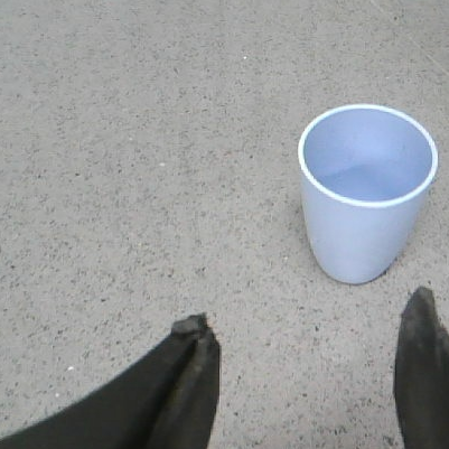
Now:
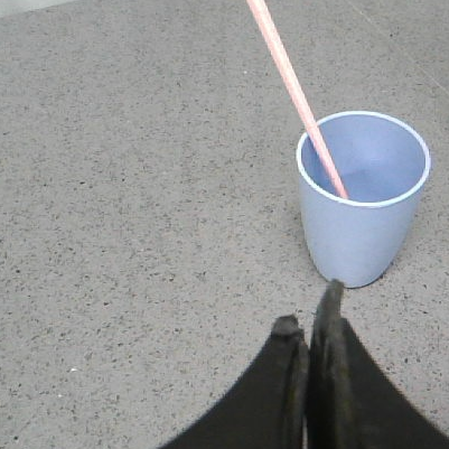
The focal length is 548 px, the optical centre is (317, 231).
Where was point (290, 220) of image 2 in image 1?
[291, 213]
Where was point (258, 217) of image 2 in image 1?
[258, 211]
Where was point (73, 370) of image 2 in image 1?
[70, 368]
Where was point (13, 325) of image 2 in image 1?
[9, 322]
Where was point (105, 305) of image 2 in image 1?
[103, 301]
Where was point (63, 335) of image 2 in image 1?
[60, 332]
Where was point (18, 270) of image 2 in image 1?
[13, 265]
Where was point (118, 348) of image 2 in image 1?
[116, 346]
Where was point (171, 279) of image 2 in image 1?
[170, 275]
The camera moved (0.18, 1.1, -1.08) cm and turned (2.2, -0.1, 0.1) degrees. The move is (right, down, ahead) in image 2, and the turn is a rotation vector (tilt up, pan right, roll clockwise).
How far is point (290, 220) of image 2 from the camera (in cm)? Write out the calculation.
Match in image 1: (291, 213)
Lens distortion: small
Corrected for the turn = (291, 213) rotated by (-2.2, 0.1, -0.1) degrees = (292, 234)
Shift in y = 234 − 220 = 14 px
Pixels from centre = 234 − 231 = 3 px
Depth = (focal length × move down − pixels from centre × move ahead) ÷ shift = (548 × 1.1 − 3 × (-1.08)) ÷ 14 = (602.8 − (-3.24)) ÷ 14 = 606.04 ÷ 14 = 43.3 cm
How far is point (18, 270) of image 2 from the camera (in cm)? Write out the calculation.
Match in image 1: (13, 265)
Lens distortion: small
Corrected for the turn = (13, 265) rotated by (-2.2, 0.1, -0.1) degrees = (13, 287)
Shift in y = 287 − 270 = 17 px
Pixels from centre = 287 − 231 = 56 px
Depth = (focal length × move down − pixels from centre × move ahead) ÷ shift = (548 × 1.1 − 56 × (-1.08)) ÷ 17 = (602.8 − (-60.48)) ÷ 17 = 663.28 ÷ 17 = 39.0 cm
